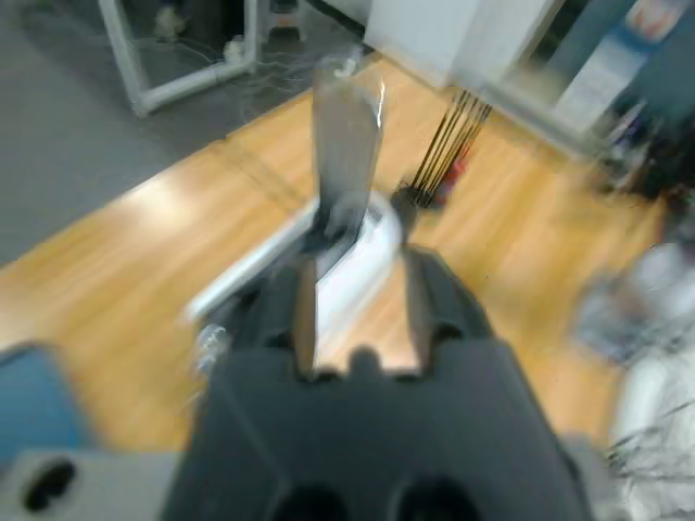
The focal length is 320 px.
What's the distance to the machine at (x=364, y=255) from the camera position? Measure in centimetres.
30.4cm.
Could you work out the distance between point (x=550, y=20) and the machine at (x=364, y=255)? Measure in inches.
92.6in.
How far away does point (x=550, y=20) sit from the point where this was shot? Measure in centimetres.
178.5cm.
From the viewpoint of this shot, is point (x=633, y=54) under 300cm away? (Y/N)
Y.
